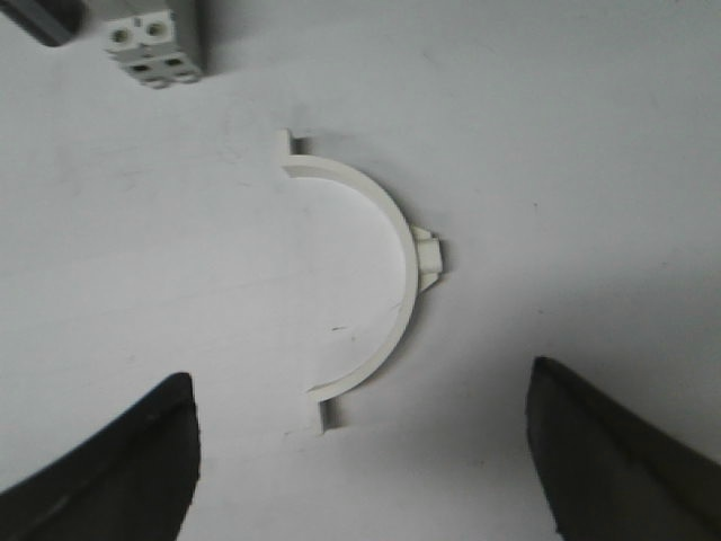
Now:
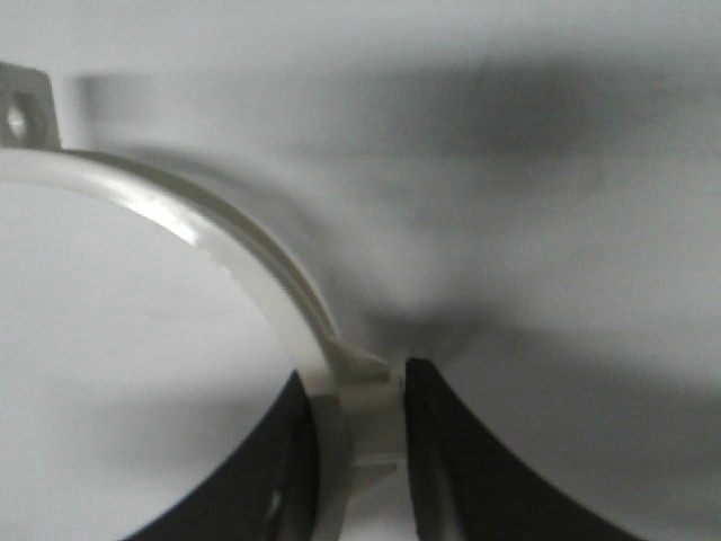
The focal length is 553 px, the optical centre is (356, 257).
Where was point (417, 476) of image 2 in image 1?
on the gripper
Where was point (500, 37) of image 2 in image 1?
[35, 140]
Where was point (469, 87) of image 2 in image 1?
[24, 159]
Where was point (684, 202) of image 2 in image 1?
[113, 195]
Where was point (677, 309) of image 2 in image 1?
[116, 240]
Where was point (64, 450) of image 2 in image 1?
out of view
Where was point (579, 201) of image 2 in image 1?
[71, 199]
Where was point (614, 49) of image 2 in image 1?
[79, 139]
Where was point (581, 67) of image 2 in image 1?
[67, 147]
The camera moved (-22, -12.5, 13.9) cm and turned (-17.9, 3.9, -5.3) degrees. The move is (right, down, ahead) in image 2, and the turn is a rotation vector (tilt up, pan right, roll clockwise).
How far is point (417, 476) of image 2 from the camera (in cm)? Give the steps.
Match in image 1: it moves with the camera, so can't triangulate
Depth ≈ 7.4 cm
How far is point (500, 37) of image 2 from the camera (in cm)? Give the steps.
Match in image 1: (35, 140)
Lens distortion: small
Without the rotation = (35, 140) rotated by (17.9, -3.9, 5.3) degrees = (-45, -110)
Parallax in x = -45 - 500 = -545 px
Pixels from centre = -45 - 356 = -401 px
Depth = (focal length × move right - pixels from centre × move ahead) / parallax = (553 × (-22) - (-401) × 13.9) / (-545) = (-12166 - (-5573.9)) / (-545) = -6592.1 / (-545) = 12.1 cm
